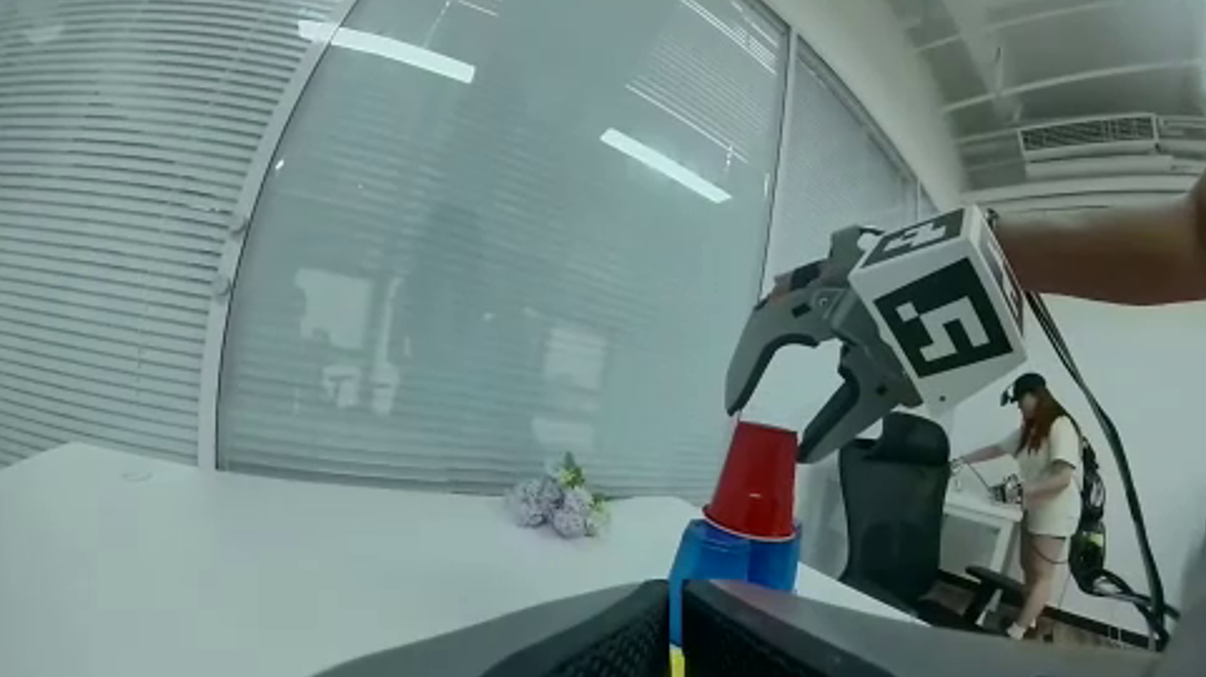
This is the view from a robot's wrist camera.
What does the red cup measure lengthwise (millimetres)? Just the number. 80
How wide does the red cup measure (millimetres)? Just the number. 54
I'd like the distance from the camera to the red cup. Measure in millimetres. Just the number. 256
